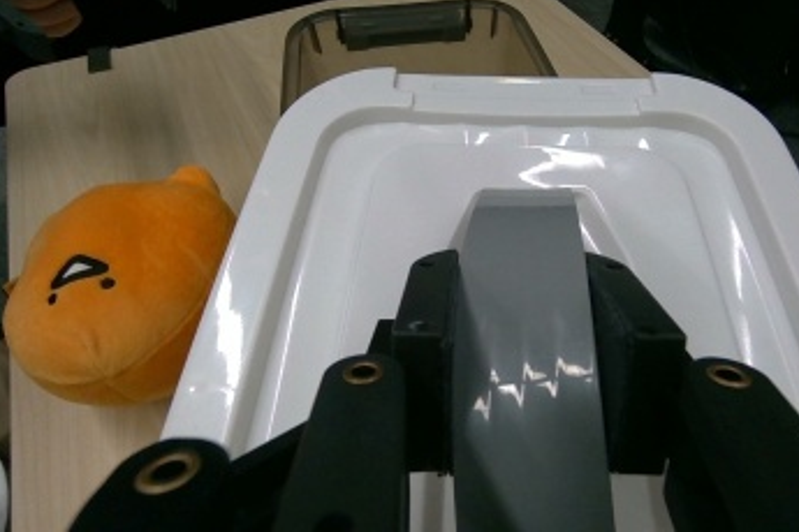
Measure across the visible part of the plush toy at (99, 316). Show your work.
Real size ~ 12.3 cm
Edge pixels: (70, 397), (147, 184)
Size in pixels = sqrt((147 - 70)**2 + (397 - 184)**2) = 226 px
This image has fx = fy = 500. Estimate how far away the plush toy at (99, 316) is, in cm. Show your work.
Depth = focal length * real size / size in pixels = 500 * 12.3 / 226 = 27.2 cm
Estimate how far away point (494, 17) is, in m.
0.37
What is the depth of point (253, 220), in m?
0.14
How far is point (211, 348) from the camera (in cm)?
10.5
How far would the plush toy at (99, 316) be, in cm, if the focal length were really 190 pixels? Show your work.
Depth = focal length * real size / size in pixels = 190 * 12.3 / 226 = 10.3 cm
